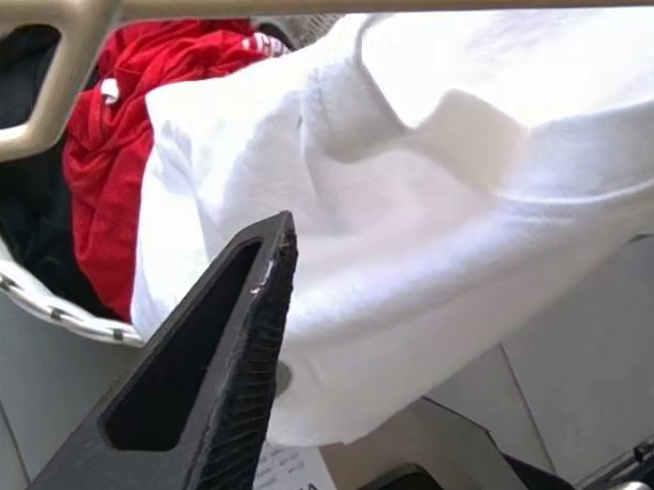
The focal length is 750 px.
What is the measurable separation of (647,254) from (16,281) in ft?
3.953

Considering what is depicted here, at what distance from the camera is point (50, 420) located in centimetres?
94.0

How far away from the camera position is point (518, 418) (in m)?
1.236

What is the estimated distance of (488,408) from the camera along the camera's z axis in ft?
3.989

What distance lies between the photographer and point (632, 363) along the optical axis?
4.449 feet

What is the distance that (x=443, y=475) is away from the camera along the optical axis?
792 mm

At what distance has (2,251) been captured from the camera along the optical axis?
65.6cm

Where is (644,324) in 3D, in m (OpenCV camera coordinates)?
(0.624, 0.157, 1.391)

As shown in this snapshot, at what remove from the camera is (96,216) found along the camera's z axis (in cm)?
65.7

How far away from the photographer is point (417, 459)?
0.786m

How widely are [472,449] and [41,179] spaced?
1.680 ft

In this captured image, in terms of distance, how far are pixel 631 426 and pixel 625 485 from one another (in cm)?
84.2

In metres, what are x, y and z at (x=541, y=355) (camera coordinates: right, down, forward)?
(0.381, 0.197, 1.279)

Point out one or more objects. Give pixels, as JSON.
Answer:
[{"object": "red garment", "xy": [138, 109]}]

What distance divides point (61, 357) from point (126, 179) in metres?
0.405
